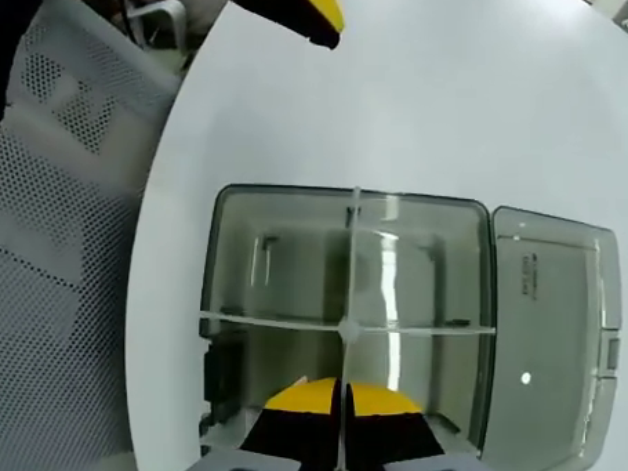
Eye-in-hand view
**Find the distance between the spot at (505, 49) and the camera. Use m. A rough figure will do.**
around 0.20 metres

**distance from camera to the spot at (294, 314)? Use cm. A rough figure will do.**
around 15 centimetres

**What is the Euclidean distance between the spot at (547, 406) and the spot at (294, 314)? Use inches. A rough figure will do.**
around 6 inches

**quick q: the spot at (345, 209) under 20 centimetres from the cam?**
yes

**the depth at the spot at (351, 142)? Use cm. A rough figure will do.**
around 17 centimetres

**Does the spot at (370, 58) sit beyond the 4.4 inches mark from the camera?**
yes

